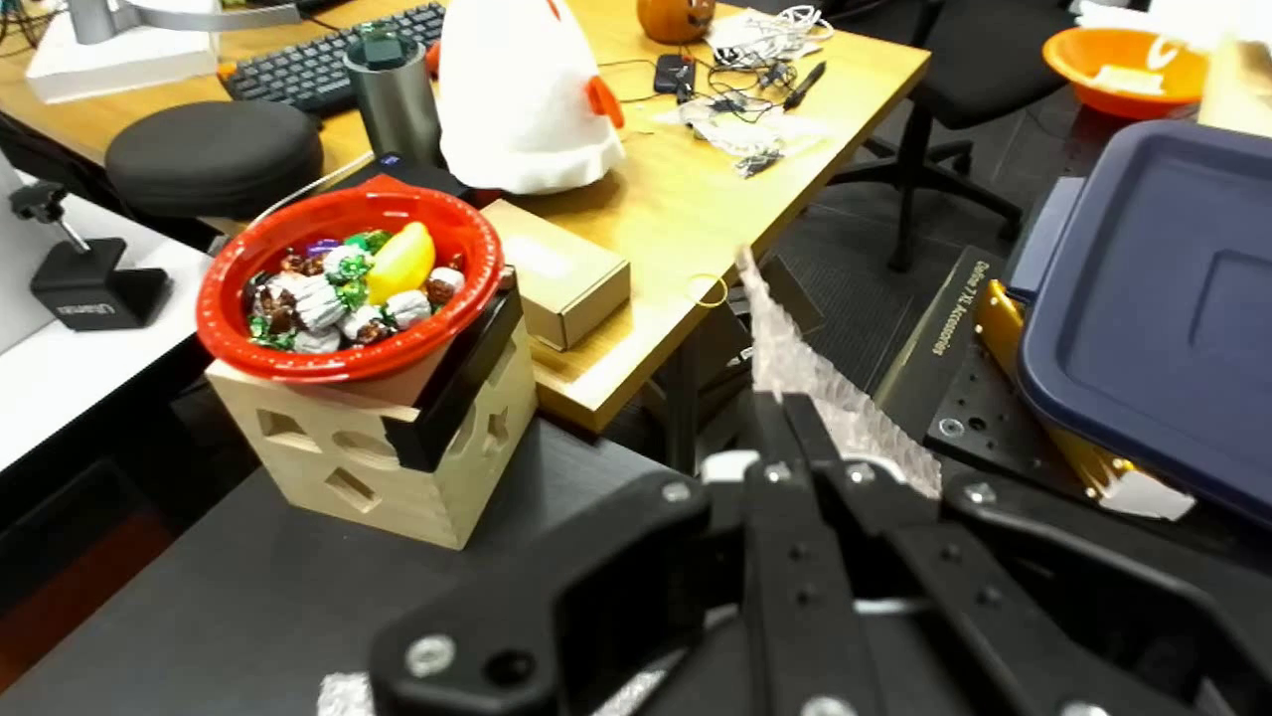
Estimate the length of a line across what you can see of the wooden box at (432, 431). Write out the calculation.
Physical span ~ 19.0 cm
Edges: (269, 471), (535, 407)
Apparent span = sqrt((535 - 269)**2 + (471 - 407)**2) = 274 px
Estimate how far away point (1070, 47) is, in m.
0.711
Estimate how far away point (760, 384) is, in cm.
16.9
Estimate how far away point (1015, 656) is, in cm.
7.6
